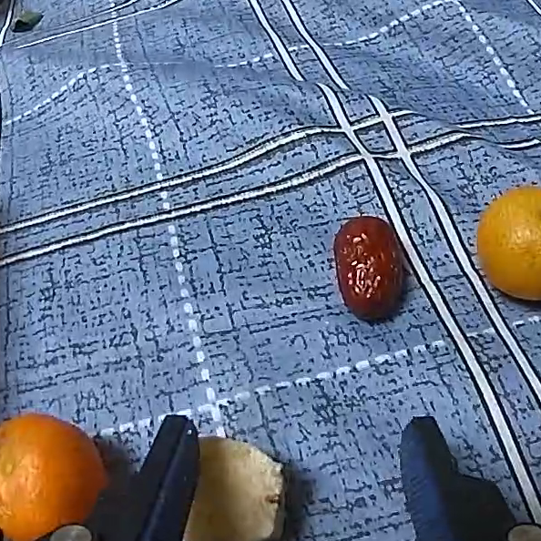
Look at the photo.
To end up at the blue cloth located at <224, 85>, should the orange located at <37, 471> be nudged left or right?
Options: right | left
right
Which way must the red date move to reach the blue cloth located at <224, 85>, left or right?
Options: left | right
left
Is the 0.008 m opening of the gripper too small for the red date?
Options: No | Yes
Yes
To head to the orange located at <37, 471>, should the red date move down or up in the image?
Options: down | up
down
